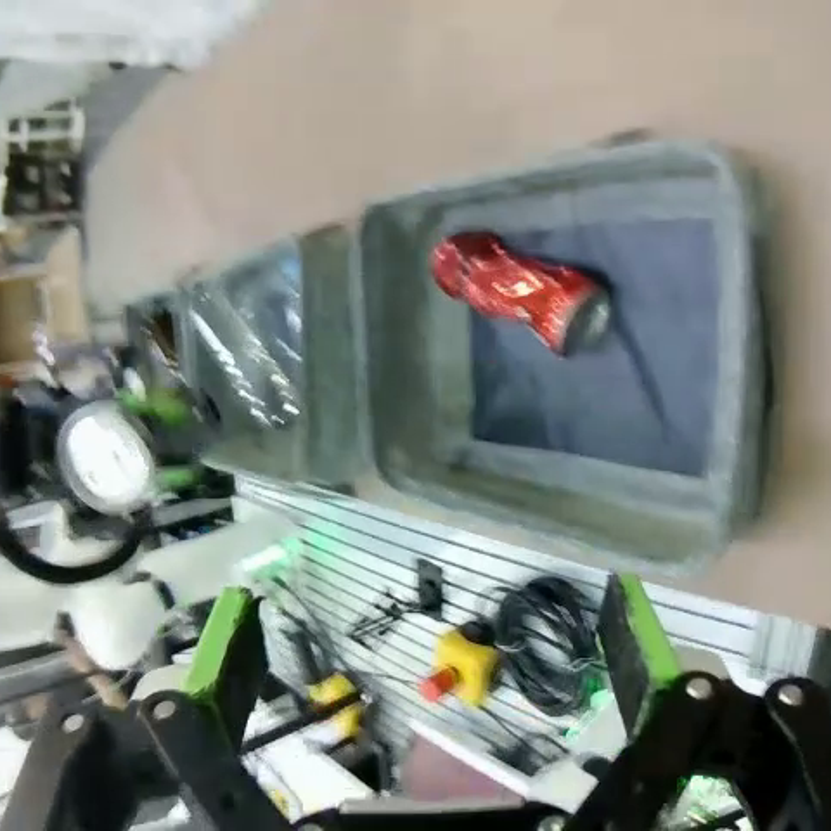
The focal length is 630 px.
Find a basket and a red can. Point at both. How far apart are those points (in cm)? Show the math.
Basket: pixel (622, 390), depth ≈ 40.0 cm
Red can: pixel (518, 291), depth ≈ 39.9 cm
Offset in the image plane ≈ 9.4 cm
Depth offset = 40.0 − 39.9 = 0.1 cm
Straight-line distance = √(offset in the image plane² + depth offset²) = √(9.4² + 0.1²) = 9.4 cm
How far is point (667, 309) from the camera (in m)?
0.363
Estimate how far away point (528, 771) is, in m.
0.726
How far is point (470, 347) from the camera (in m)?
0.494
